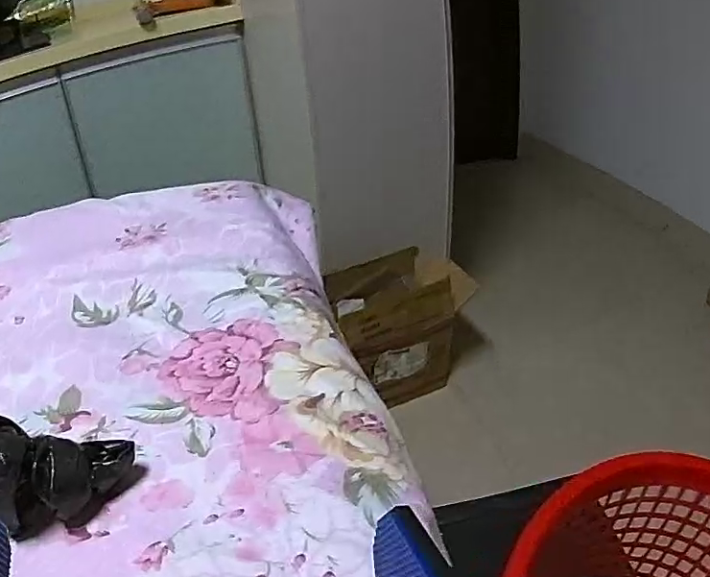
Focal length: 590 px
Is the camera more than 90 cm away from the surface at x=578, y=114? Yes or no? Yes
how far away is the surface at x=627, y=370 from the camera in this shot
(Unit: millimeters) The depth is 1340 mm.
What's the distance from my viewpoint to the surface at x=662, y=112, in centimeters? About 181.4 cm.
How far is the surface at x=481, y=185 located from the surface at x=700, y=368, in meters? 1.107 m or so.
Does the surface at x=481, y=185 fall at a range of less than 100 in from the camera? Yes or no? Yes
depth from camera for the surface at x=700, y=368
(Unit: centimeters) It's about 134.4 cm away.
